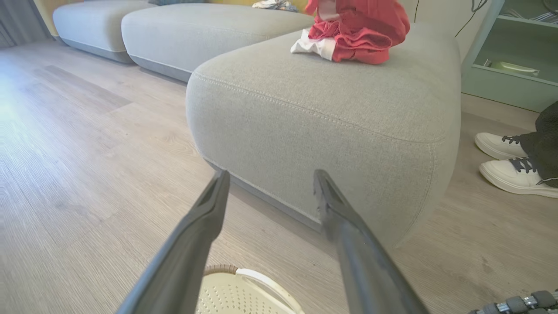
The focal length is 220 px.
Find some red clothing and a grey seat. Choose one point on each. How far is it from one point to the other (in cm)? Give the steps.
Red clothing: pixel (358, 37), depth ≈ 37.7 cm
Grey seat: pixel (326, 109), depth ≈ 33.1 cm
Gap in the image plane ≈ 15.3 cm
Depth gap = 37.7 - 33.1 = 4.6 cm
Total distance = √(gap in the image plane² + depth gap²) = √(15.3² + 4.6²) = 16.0 cm
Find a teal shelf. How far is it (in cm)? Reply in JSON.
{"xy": [510, 52], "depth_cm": 111.8}
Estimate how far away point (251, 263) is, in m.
0.482
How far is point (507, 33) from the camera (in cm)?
109.0
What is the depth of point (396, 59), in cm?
44.1
